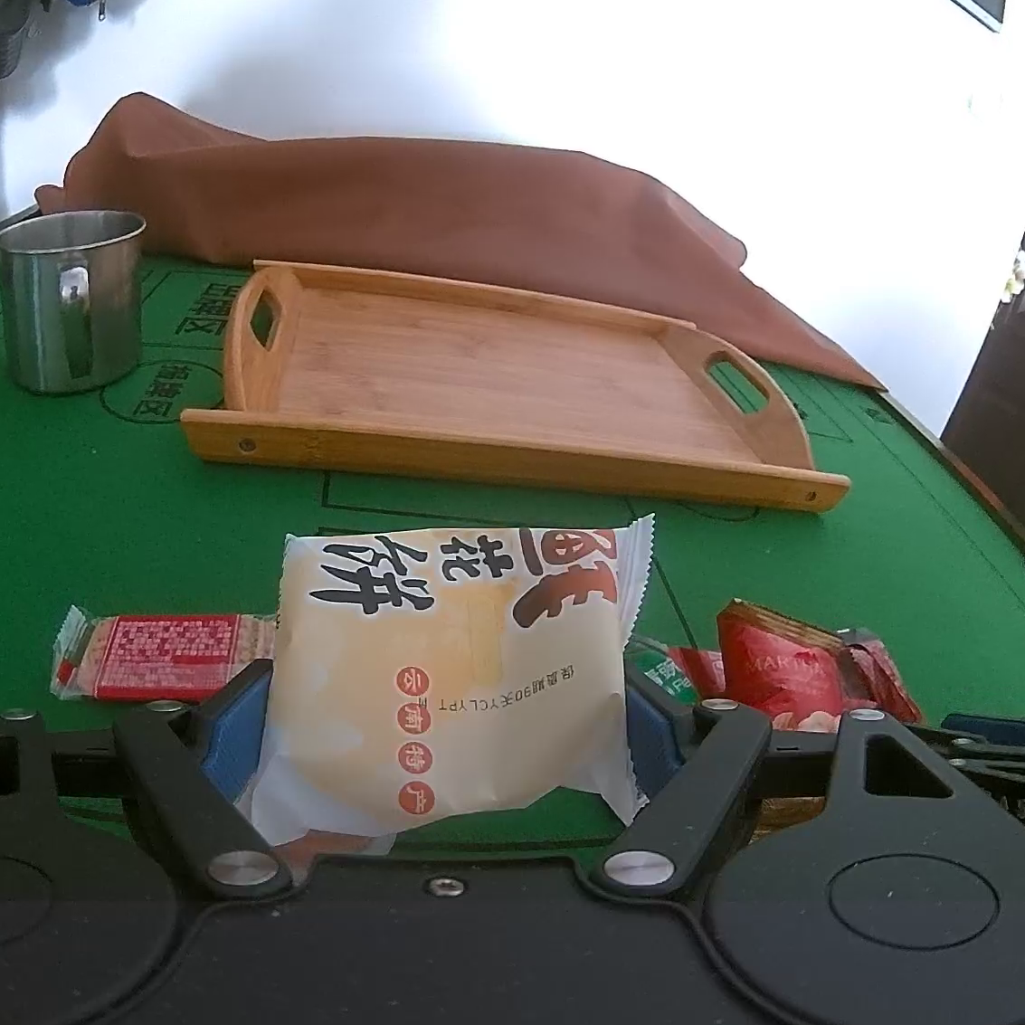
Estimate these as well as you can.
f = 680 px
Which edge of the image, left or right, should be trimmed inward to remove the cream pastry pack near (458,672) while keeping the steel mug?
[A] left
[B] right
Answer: [B] right
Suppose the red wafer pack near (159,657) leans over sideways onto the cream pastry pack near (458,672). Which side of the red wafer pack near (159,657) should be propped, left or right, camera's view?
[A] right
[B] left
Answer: [A] right
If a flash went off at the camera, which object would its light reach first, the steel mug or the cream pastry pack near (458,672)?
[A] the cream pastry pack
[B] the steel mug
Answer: [A] the cream pastry pack
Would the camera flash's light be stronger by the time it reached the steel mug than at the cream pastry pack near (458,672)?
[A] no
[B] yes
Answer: [A] no
